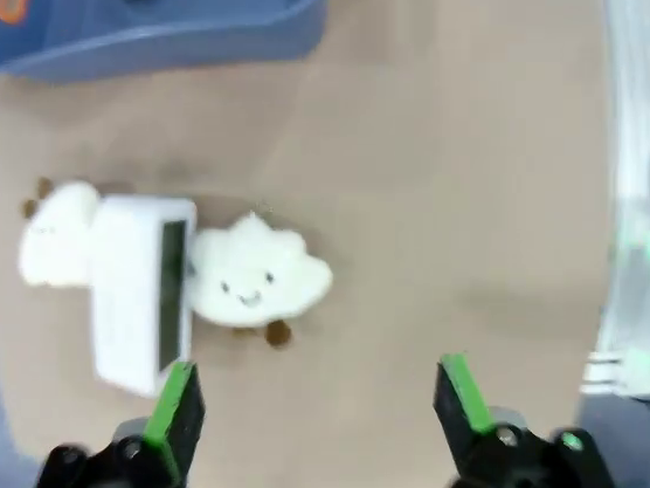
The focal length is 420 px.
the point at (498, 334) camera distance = 12.4 inches
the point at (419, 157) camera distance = 12.0 inches
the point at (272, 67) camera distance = 11.9 inches
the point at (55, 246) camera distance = 11.1 inches
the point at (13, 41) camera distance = 10.0 inches
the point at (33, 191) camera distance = 12.8 inches
